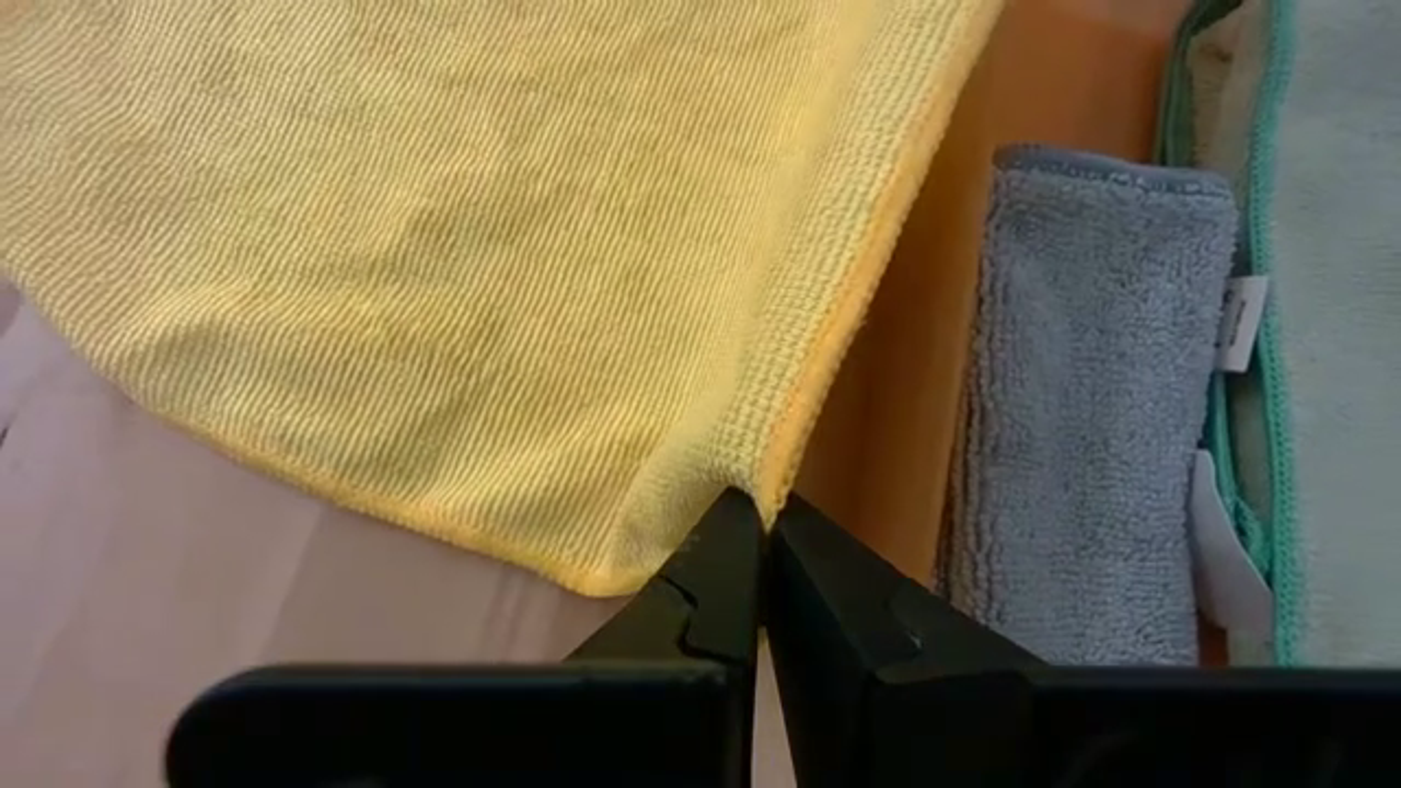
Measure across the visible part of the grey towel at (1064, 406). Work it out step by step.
True size ≈ 5.3 cm
Edge pixels: (969, 398), (1202, 419)
Size in pixels = √((1202 - 969)² + (419 - 398)²) = 234 px
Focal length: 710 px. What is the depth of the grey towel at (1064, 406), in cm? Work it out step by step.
Depth = focal length · true size / size in pixels = 710 · 5.3 / 234 = 16.1 cm
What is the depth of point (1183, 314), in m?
0.158
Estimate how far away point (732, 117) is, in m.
0.187
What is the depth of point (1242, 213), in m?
0.171
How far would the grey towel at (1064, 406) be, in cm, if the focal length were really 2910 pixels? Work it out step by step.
Depth = focal length · true size / size in pixels = 2910 · 5.3 / 234 = 65.9 cm
